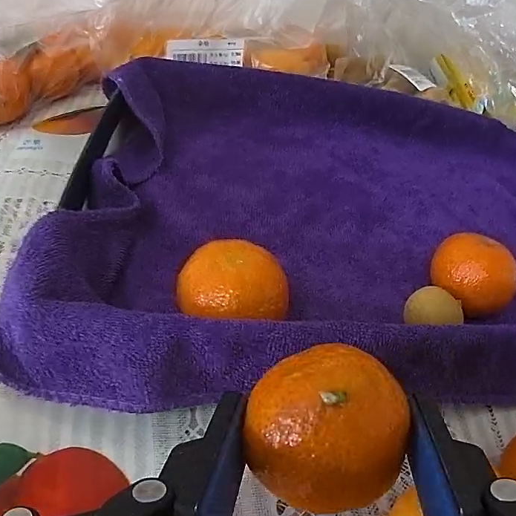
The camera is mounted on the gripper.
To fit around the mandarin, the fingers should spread 3.9 cm.
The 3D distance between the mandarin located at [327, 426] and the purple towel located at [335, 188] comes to 18.1 cm.
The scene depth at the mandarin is 9.6 cm.
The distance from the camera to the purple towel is 25.6 cm.
